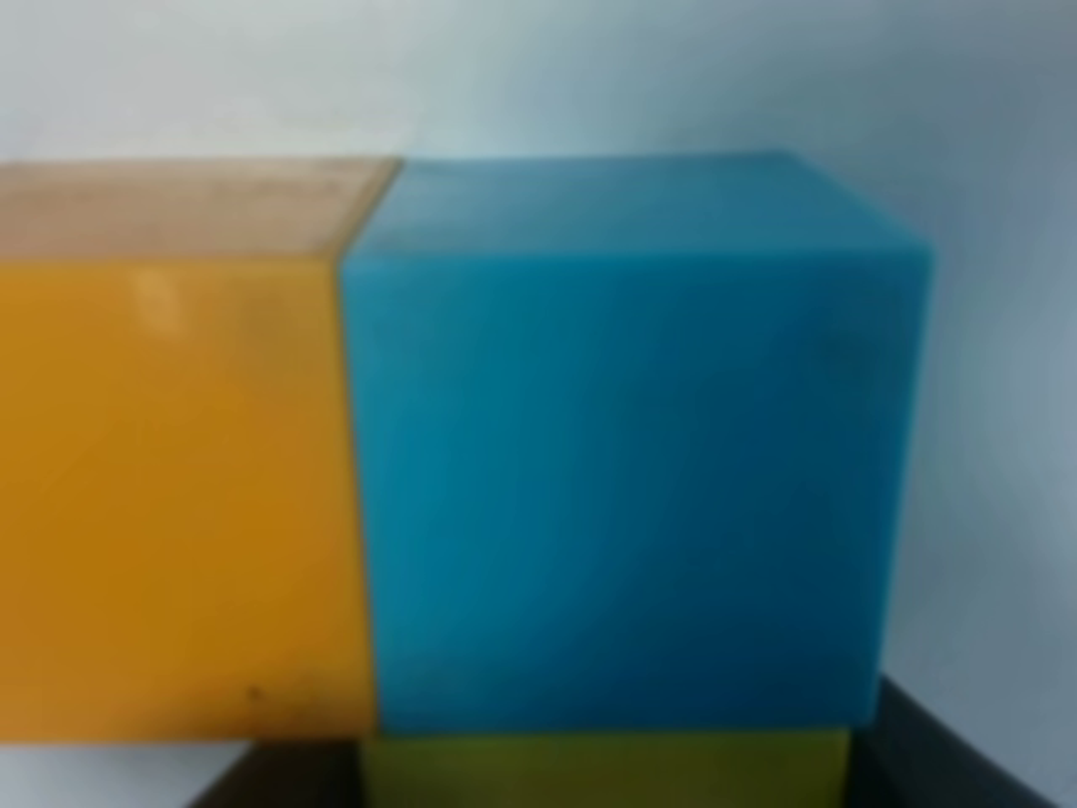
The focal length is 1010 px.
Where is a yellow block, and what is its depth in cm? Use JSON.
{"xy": [180, 576], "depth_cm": 8.0}
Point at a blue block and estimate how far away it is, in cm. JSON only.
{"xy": [633, 371], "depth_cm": 7.4}
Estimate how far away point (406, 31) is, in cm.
10.1
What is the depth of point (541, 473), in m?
0.08
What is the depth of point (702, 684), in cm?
8.5
